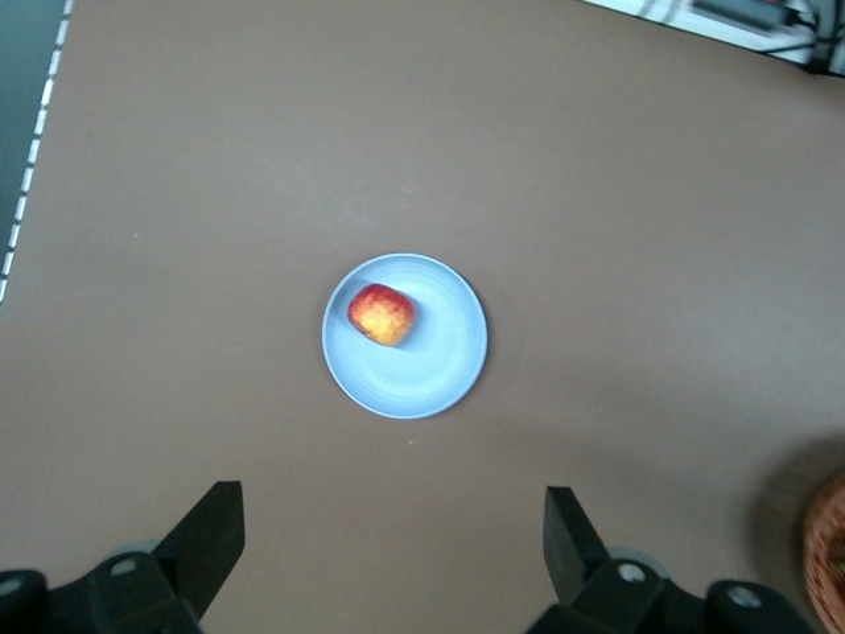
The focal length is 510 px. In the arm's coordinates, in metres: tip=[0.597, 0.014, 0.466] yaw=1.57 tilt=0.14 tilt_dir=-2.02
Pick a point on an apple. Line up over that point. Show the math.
Apple: at (379, 313)
Where the gripper would land: (467, 363)
Gap right in the picture ≈ -0.087 m
Gap up in the picture ≈ 0.063 m
Picture right, in the arm's axes = (cos(yaw), sin(yaw)) = (cos(1.57), sin(1.57)) = (0.001, 1.000)
Picture up, in the arm's axes = (-sin(yaw), cos(yaw)) = (-1.000, 0.001)
Move = gap right × picture right + gap up × picture up = -0.087 × (0.001, 1.000) + 0.063 × (-1.000, 0.001) = (-0.063, -0.087) m
Target = tip + move = (0.597, 0.014) + (-0.063, -0.087) = (0.534, -0.073) m
Length of the move = √((-0.063)² + (-0.087)²) = 0.107 m
Already lined up (within 0.02 m)? 0.107 ≥ 0.02, so no
